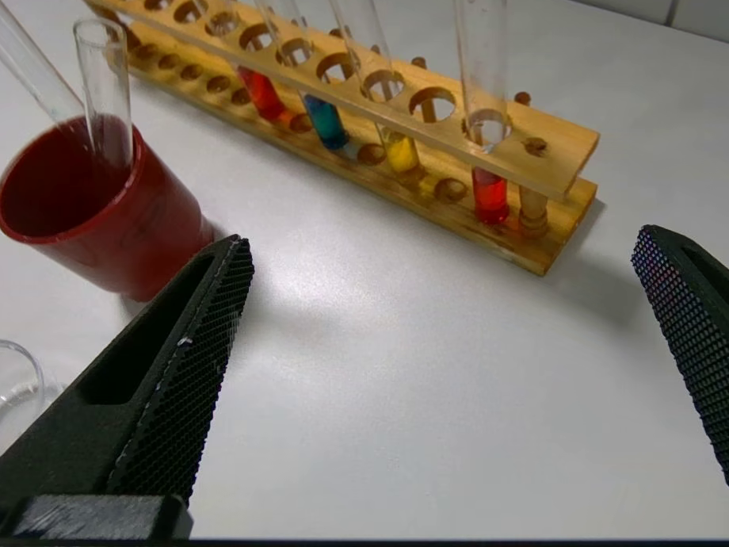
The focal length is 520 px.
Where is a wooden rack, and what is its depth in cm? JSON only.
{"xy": [182, 56], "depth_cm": 41.0}
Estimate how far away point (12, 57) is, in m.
0.24
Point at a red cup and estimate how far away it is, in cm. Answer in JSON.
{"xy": [119, 227], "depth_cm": 25.5}
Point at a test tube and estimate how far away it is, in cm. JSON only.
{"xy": [485, 5], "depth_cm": 17.0}
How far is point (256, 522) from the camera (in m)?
0.25
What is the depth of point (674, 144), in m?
0.31
